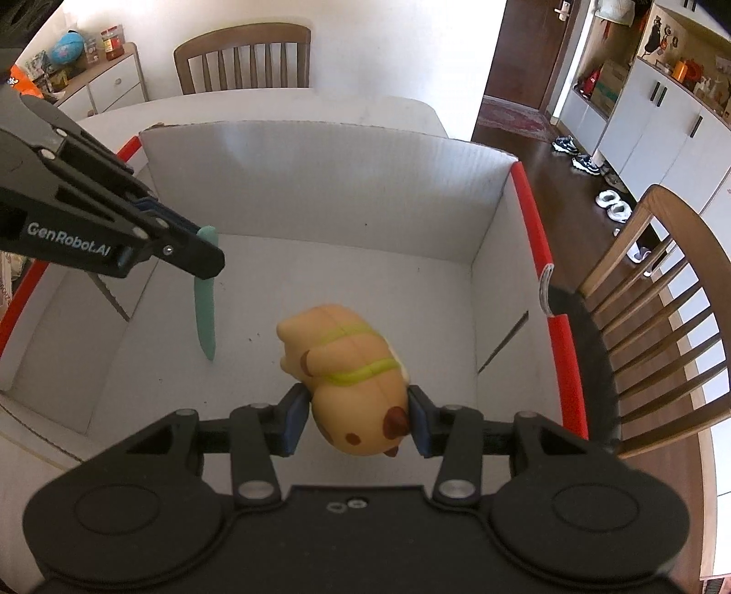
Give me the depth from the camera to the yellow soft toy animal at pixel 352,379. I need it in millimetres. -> 127
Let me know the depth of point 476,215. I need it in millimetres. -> 234
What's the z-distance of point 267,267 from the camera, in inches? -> 10.4
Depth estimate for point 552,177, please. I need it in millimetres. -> 1758
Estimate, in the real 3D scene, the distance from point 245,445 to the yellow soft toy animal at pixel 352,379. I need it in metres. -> 0.059
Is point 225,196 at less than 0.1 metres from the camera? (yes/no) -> No
